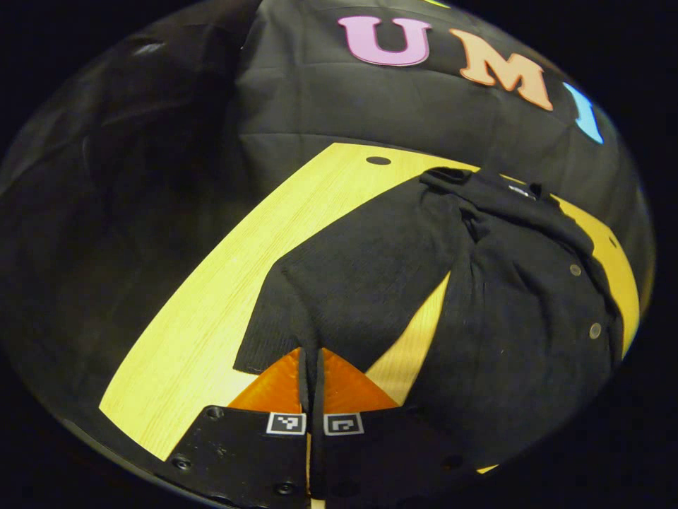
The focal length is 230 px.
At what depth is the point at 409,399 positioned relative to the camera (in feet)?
0.34

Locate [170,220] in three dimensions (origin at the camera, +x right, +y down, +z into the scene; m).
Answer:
(-0.413, -0.100, 0.433)

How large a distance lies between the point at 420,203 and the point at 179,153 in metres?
0.55

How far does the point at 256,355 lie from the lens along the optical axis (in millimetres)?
124

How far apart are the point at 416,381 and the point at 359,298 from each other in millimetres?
80

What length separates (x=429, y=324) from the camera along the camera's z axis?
148mm

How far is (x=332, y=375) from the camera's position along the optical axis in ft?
0.32

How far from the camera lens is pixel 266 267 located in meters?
0.19

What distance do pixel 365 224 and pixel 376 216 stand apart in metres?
0.02

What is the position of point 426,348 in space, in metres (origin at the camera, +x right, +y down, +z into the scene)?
(0.061, 0.072, 0.133)

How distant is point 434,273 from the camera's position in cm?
18.3

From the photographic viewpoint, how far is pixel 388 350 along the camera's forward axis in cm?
13.3

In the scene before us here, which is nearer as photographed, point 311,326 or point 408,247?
point 311,326

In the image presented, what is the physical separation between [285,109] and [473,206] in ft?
2.27

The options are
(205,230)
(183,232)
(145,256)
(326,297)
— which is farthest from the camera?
(205,230)

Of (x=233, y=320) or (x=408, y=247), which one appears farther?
(x=408, y=247)

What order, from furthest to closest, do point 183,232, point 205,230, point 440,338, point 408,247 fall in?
point 205,230, point 183,232, point 408,247, point 440,338

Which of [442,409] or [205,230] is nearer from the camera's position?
[442,409]

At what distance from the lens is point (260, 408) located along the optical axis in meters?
0.07

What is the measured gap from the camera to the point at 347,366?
107 mm

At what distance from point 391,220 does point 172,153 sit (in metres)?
0.52

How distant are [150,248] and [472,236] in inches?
23.71

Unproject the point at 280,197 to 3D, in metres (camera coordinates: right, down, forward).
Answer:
(-0.078, -0.088, 0.286)
